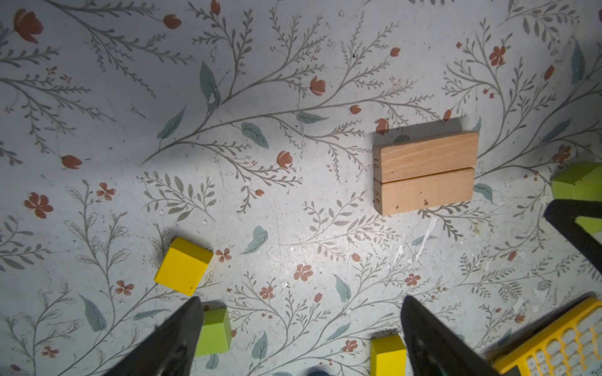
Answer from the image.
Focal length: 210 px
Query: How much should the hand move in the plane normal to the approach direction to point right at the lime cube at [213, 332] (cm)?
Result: left by 7.1 cm, then down by 8.9 cm
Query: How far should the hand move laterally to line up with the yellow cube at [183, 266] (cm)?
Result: left by 8.5 cm
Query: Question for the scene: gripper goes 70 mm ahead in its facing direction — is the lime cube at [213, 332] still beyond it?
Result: nope
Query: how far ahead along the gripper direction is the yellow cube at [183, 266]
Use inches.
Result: ~2.2 in
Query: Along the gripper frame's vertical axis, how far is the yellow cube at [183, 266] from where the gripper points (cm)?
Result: down by 3.1 cm
